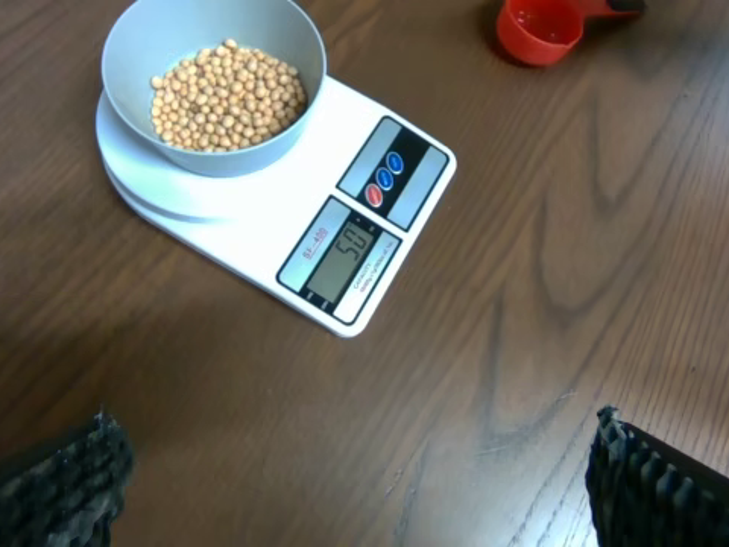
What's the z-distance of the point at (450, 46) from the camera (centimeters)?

39.9 centimeters from the camera.

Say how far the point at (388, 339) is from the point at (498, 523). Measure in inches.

About 5.0 inches.

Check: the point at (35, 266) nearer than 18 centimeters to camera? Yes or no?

no

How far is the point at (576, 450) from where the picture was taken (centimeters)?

The camera is 30.7 centimeters from the point at (576, 450).

